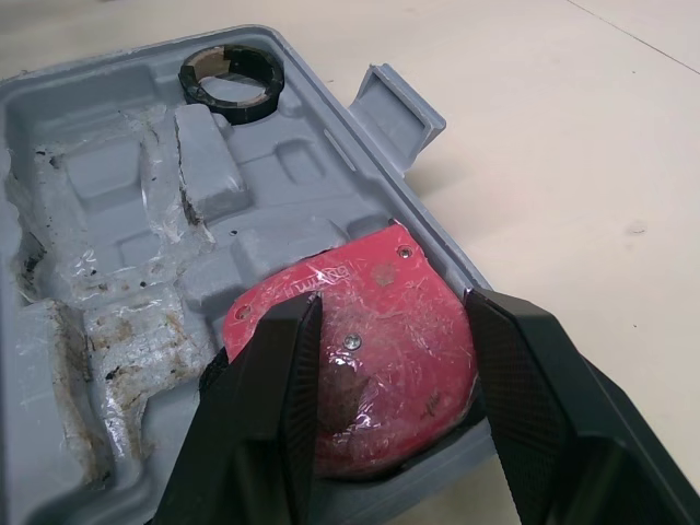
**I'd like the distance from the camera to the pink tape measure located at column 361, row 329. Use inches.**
4.1 in

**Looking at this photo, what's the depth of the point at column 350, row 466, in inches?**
3.5 in

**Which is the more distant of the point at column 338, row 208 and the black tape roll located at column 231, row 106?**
the black tape roll located at column 231, row 106

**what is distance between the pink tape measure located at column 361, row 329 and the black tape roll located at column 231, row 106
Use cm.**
11.6 cm

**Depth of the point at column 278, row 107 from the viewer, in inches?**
7.1 in

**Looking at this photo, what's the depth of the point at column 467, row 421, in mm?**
97 mm

